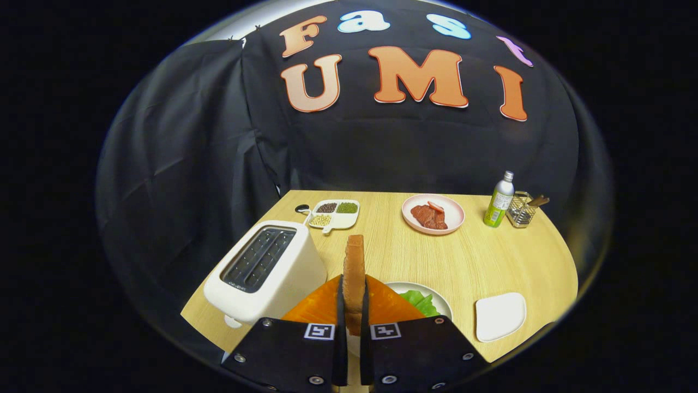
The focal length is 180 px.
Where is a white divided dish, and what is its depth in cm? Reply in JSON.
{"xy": [342, 220], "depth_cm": 52.7}
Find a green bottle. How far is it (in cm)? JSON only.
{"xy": [503, 195], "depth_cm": 36.8}
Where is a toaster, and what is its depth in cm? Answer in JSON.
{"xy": [270, 271], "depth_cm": 19.4}
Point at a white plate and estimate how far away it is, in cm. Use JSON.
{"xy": [454, 214], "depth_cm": 50.7}
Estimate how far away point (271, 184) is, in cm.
105.1
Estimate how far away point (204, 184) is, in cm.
66.6
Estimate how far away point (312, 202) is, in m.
0.67
